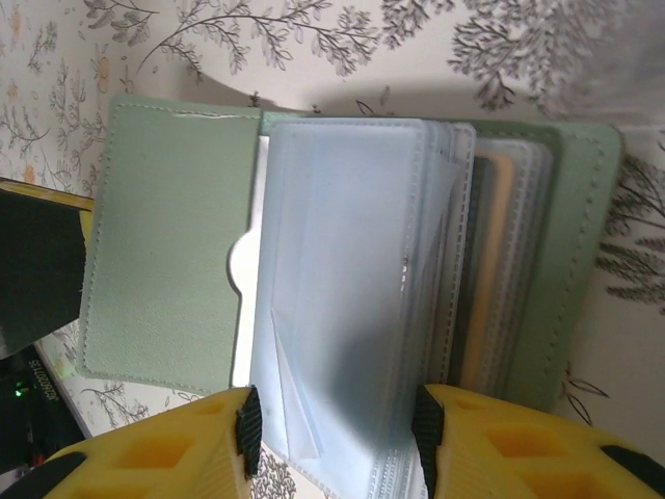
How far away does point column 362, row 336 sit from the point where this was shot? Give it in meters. Point column 362, row 336 sits about 0.098 meters away.
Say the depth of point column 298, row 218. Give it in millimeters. The camera is 108 millimeters from point column 298, row 218.
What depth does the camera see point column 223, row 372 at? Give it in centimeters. 14.7 centimeters or so.
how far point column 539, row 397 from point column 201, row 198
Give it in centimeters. 11.4 centimeters or so.
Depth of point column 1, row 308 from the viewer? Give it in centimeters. Approximately 13.3 centimeters.
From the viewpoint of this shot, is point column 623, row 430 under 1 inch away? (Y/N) N
